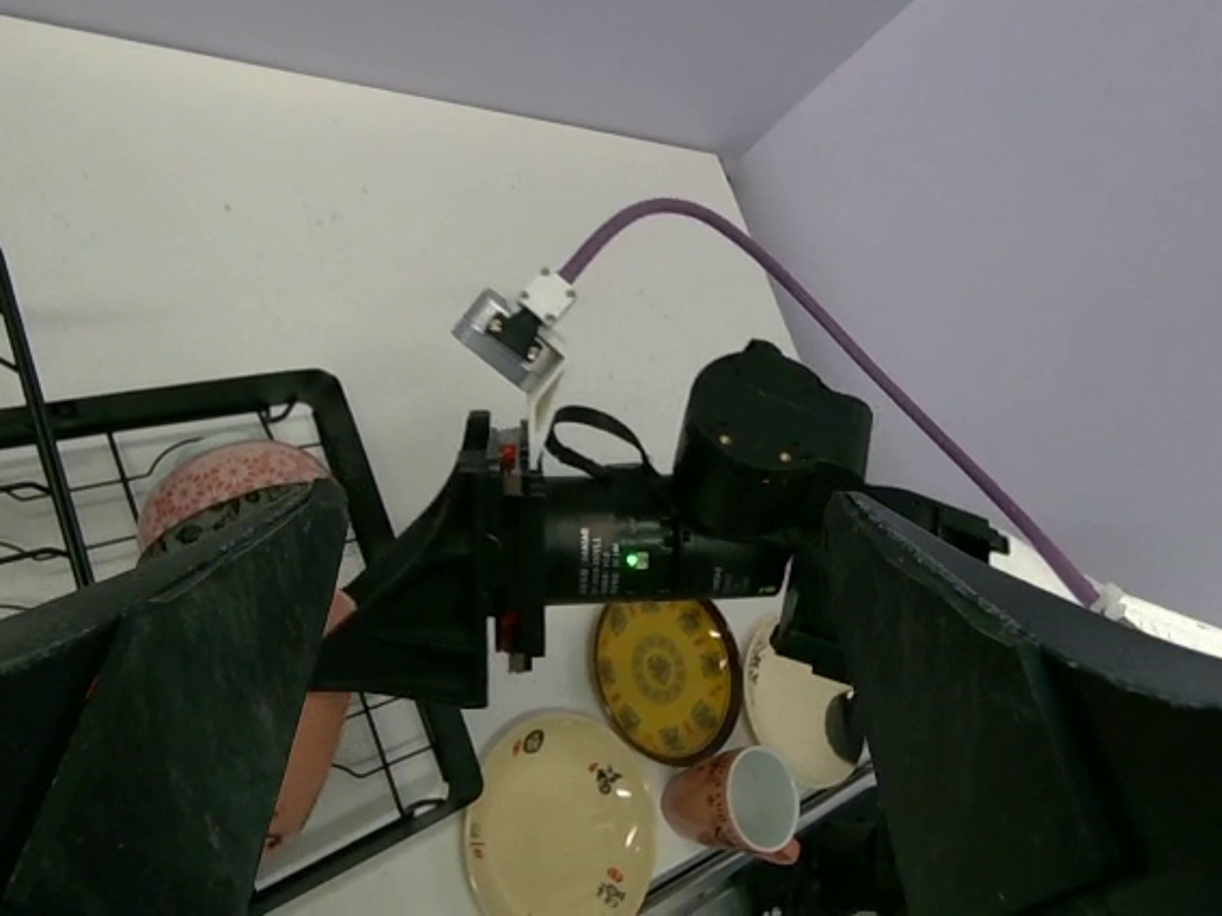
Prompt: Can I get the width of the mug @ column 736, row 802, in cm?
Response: 6.4

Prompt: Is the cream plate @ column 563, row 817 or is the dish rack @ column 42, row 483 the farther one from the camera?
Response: cream plate

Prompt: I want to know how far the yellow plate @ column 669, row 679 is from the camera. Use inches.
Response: 27.1

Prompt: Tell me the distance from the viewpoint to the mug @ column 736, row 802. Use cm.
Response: 60.2

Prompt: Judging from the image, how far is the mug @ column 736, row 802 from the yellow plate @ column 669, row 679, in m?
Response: 0.114

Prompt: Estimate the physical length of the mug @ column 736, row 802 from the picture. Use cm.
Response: 10.1

